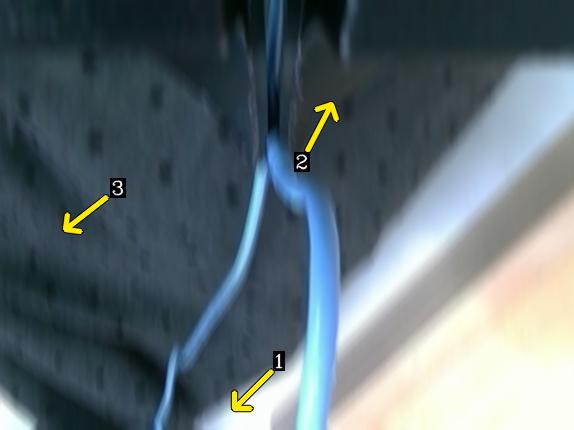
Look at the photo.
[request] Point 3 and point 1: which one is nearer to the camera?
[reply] Point 3
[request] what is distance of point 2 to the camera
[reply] 4.0 inches
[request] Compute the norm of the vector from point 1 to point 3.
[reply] 5.7 inches
